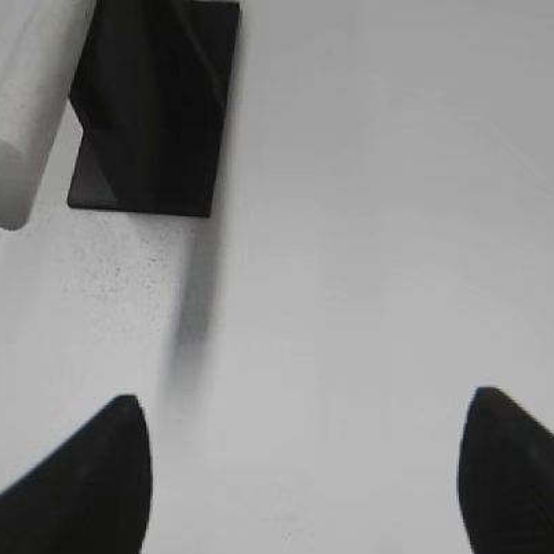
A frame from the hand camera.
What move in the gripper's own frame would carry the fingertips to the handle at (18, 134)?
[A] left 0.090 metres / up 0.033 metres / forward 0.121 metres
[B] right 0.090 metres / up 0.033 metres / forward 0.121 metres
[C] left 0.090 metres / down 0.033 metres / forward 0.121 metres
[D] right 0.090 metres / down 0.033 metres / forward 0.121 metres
A
